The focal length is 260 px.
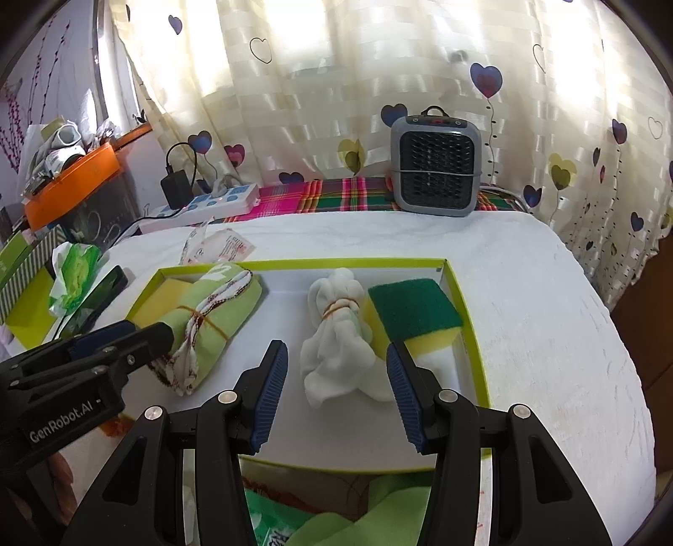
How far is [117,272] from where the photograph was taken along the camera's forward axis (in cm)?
27.0

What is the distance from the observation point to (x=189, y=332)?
151 mm

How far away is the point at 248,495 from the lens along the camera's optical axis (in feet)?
0.31

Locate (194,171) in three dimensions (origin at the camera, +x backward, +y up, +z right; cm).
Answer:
(-41.5, 21.2, -27.1)

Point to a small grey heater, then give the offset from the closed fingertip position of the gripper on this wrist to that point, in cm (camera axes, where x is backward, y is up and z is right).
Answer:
[435,167], offset (-15.1, 17.7, 12.3)

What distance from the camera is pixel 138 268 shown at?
0.30 m

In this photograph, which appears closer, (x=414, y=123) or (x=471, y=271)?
(x=471, y=271)

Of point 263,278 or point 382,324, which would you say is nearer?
point 382,324

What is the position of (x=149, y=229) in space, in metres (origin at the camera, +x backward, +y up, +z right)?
(-0.401, 0.102, -0.360)

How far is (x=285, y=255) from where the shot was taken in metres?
0.27

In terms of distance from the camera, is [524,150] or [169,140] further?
[169,140]

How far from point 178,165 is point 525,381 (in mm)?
583

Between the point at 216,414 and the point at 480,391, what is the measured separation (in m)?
0.13

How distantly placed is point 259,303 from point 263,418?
0.507 feet

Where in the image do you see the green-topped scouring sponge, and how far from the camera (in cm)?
(414, 306), 16.4 cm

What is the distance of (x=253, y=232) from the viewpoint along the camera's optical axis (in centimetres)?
31.8

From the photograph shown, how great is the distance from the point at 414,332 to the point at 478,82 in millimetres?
431

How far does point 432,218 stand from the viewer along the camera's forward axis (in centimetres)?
31.3

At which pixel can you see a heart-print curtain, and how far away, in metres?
(336, 105), 0.353 metres

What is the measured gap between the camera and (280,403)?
0.15m
